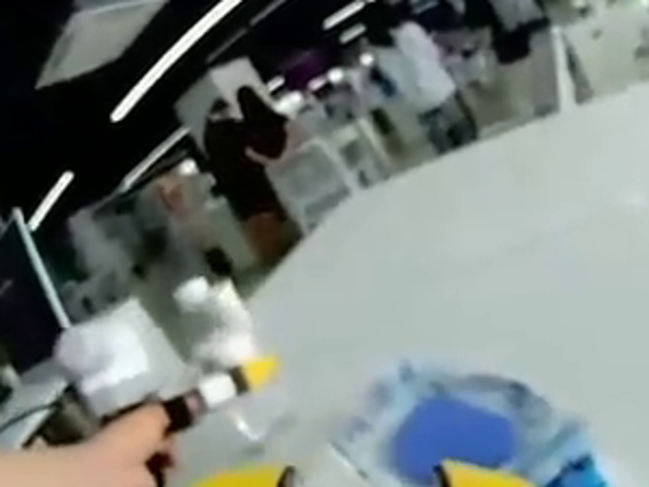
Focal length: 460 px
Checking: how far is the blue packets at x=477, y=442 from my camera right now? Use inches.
11.0 in
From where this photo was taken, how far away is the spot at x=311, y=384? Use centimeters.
50.6 cm
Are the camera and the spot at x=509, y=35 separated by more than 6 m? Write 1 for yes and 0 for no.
0
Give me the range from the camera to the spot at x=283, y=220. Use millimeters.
3590 mm
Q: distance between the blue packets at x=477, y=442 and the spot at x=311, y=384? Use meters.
0.258 m
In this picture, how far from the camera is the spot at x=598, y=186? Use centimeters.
52.8 cm
